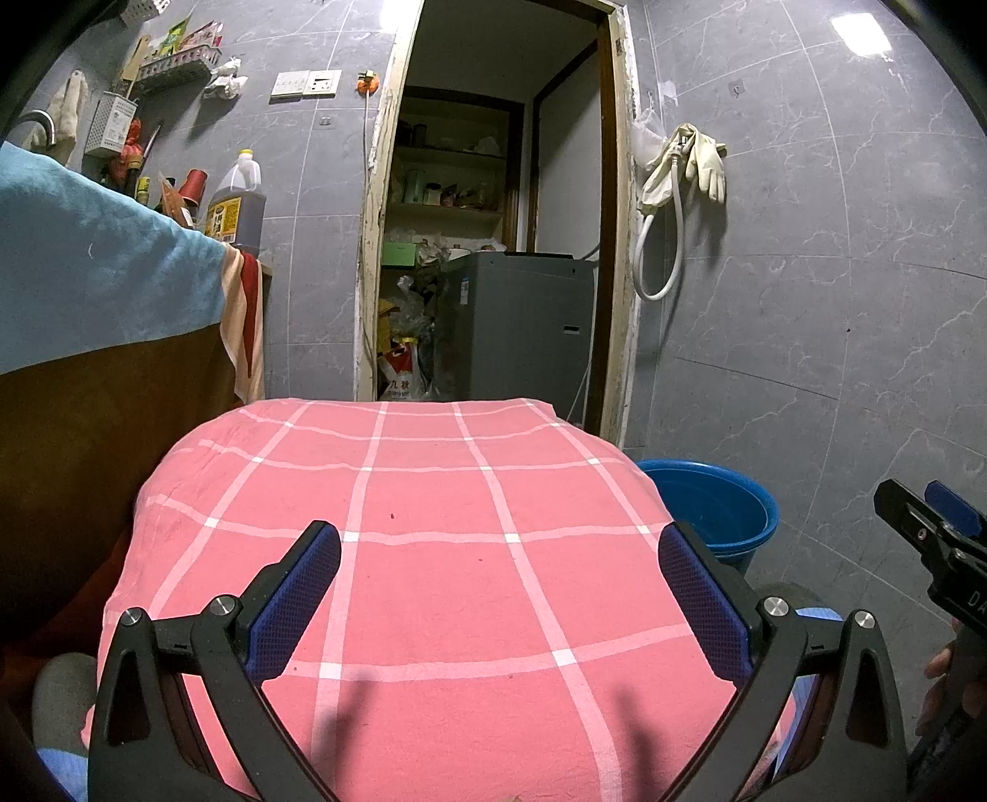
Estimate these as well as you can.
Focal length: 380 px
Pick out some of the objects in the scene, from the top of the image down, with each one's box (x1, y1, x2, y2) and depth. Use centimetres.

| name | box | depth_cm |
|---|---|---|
| white rubber glove | [638, 123, 697, 215] | 81.3 |
| white rubber glove | [685, 131, 725, 203] | 68.3 |
| plastic jug | [205, 149, 266, 257] | 50.0 |
| green box | [381, 242, 416, 267] | 180.1 |
| gray washing machine | [435, 252, 594, 421] | 129.6 |
| pink checkered cloth | [101, 399, 733, 802] | 17.2 |
| blue plastic bucket | [637, 459, 780, 573] | 51.8 |

